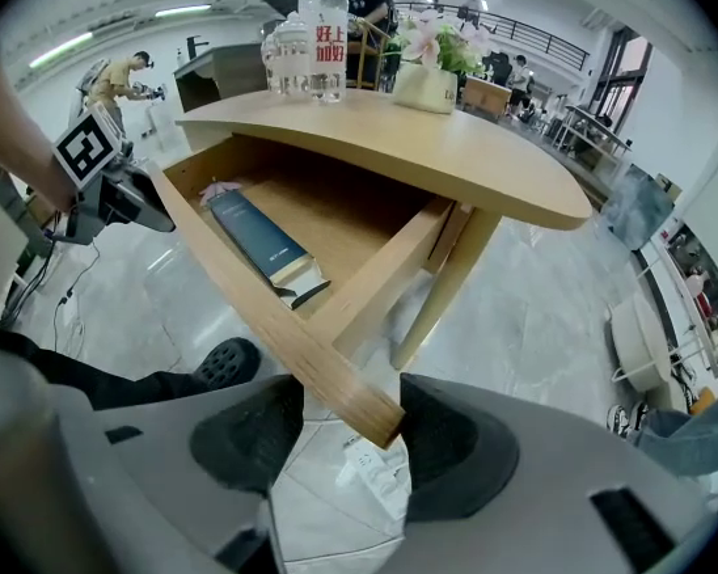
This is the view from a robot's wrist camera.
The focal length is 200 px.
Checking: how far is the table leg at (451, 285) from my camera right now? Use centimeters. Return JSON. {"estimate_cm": 24.8}
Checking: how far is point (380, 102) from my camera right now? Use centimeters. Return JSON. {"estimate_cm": 27.3}
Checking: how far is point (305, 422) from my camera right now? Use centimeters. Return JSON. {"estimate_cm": 38.3}
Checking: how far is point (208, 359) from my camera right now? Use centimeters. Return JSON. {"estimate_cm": 36.9}
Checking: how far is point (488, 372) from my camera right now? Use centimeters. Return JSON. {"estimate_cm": 47.1}
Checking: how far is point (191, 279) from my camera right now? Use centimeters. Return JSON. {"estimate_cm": 55.1}
